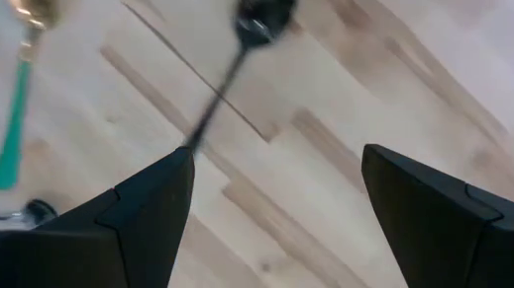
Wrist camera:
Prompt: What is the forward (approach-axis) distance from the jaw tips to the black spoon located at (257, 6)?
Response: Approx. 157 mm.

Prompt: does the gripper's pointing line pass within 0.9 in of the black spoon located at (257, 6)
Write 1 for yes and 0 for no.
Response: 0

